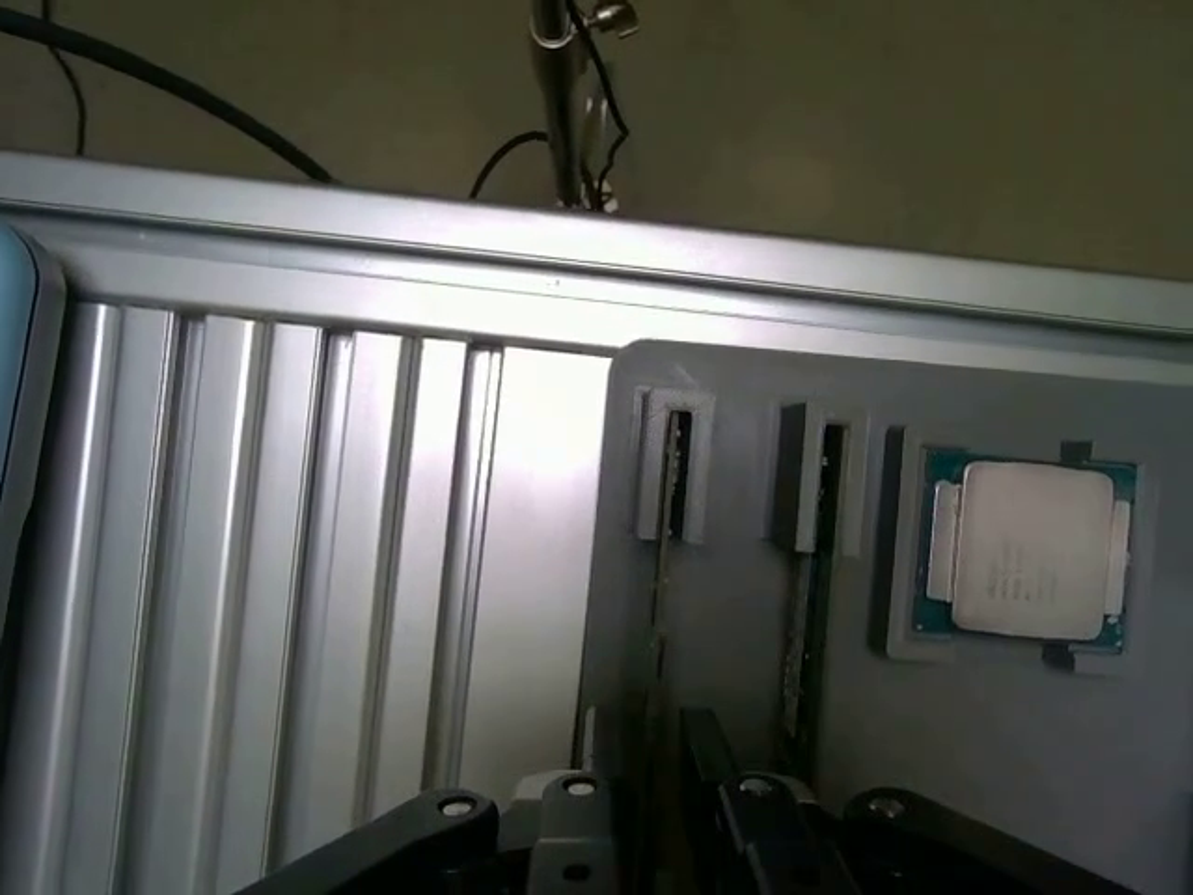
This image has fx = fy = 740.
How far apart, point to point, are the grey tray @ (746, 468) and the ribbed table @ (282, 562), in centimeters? 12.6 centimeters
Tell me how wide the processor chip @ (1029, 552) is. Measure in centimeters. 5.2 centimeters
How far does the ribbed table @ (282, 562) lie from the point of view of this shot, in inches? 7.8 inches
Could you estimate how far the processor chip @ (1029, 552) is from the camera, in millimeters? 177 millimeters
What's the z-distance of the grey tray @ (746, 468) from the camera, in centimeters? 19.0 centimeters
